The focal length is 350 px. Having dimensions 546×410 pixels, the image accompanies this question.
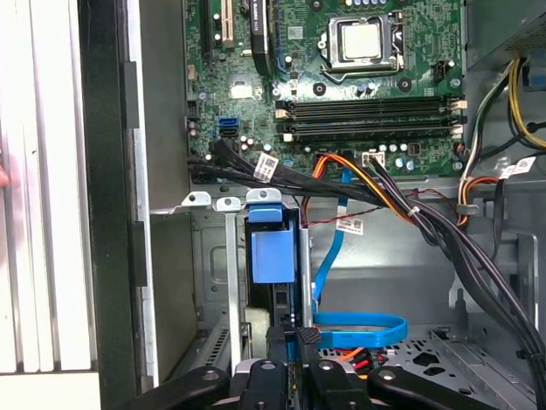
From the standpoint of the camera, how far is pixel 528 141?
274mm

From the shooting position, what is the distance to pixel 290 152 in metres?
0.312

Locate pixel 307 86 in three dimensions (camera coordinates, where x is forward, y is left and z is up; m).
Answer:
(0.312, -0.031, 0.106)

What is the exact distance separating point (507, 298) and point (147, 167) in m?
0.222

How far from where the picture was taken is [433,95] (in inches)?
12.10

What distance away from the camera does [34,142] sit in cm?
34.4

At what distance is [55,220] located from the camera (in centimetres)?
34.5

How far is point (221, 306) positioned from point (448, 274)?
21.8cm

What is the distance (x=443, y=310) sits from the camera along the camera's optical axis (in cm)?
32.7

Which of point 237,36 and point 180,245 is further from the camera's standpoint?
point 237,36

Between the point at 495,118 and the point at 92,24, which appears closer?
the point at 92,24

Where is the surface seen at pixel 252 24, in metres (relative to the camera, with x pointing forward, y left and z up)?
(0.245, 0.015, 0.127)

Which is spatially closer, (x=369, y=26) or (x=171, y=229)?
(x=171, y=229)

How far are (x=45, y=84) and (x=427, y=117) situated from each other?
368 millimetres

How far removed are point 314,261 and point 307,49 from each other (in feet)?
0.640

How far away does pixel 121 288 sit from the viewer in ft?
0.529

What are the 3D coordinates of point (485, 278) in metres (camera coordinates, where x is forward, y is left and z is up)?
(0.249, -0.154, -0.053)

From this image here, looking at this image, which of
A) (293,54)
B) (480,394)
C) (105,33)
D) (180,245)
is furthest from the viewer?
(293,54)

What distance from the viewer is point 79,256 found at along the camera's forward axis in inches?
13.58

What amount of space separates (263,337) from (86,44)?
6.60 inches

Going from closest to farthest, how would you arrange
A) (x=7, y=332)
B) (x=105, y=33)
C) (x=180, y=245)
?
(x=105, y=33), (x=180, y=245), (x=7, y=332)

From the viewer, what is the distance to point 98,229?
161 mm

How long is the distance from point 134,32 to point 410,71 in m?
0.238
